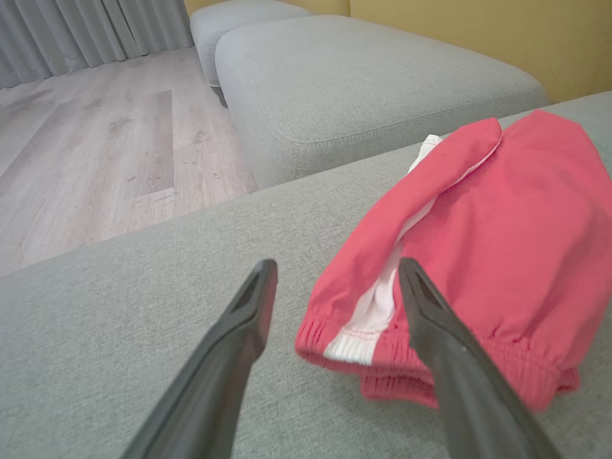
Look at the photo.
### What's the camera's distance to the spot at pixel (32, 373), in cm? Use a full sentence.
The depth of the spot at pixel (32, 373) is 19.9 cm.

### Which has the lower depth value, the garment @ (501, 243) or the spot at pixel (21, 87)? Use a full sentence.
Of the spot at pixel (21, 87) and the garment @ (501, 243), the one nearer the lens is the garment @ (501, 243).

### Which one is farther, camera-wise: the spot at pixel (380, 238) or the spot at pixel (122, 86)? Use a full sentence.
Of the spot at pixel (380, 238) and the spot at pixel (122, 86), the more distant from the viewpoint is the spot at pixel (122, 86).

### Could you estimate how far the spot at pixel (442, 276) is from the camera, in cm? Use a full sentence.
The camera is separated from the spot at pixel (442, 276) by 14.2 cm.

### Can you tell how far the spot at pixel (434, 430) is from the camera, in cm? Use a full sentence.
The spot at pixel (434, 430) sits 13.1 cm from the camera.

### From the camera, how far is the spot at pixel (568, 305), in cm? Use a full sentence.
In camera coordinates, the spot at pixel (568, 305) has a depth of 11.6 cm.

